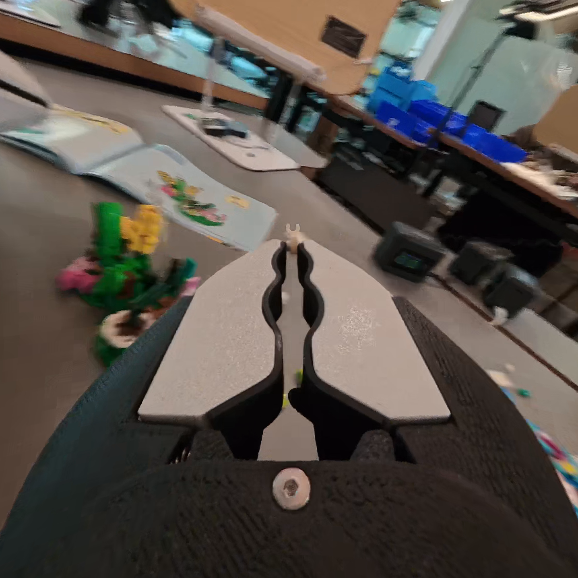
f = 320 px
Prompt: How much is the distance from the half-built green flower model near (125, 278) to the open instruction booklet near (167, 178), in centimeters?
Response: 20.6

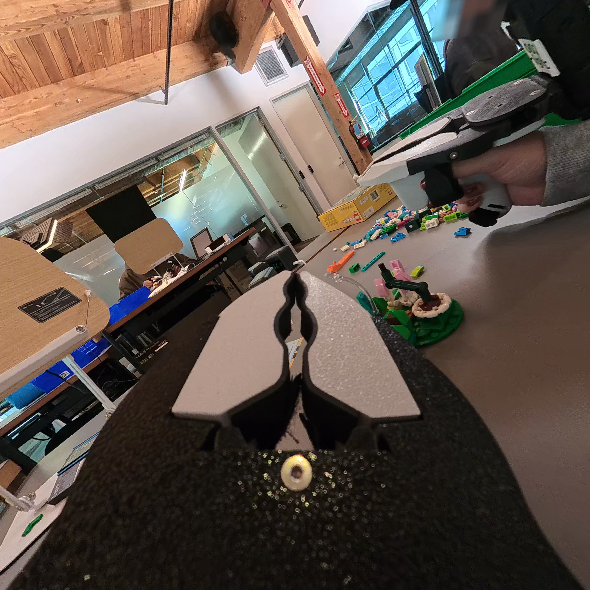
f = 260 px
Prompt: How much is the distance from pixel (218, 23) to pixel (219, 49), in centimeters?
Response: 42.8

